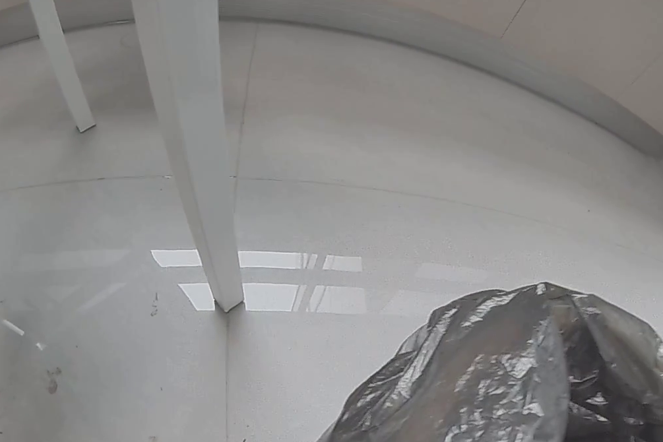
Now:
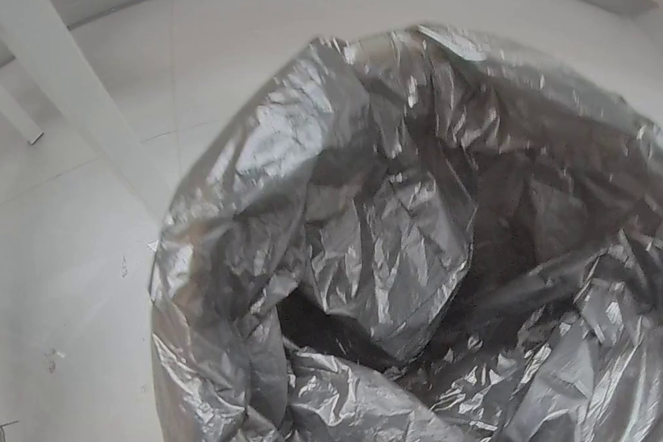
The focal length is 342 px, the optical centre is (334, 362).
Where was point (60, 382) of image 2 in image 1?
[59, 407]
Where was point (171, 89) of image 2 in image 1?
[239, 129]
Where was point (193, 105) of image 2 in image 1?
[259, 155]
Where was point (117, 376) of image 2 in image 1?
[126, 418]
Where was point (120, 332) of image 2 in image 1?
[138, 374]
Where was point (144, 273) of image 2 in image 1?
[174, 318]
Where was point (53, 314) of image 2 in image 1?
[66, 330]
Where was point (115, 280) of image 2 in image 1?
[144, 316]
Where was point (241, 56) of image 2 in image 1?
[314, 118]
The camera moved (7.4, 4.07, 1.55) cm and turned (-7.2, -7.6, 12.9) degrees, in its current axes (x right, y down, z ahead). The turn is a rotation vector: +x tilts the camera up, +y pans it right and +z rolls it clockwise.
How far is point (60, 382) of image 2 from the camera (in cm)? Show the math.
Match in image 1: (59, 407)
Lens distortion: too large to triangulate
Depth ≈ 30.9 cm
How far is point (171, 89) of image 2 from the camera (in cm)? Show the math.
Match in image 1: (239, 129)
Lens distortion: too large to triangulate
Depth ≈ 36.9 cm
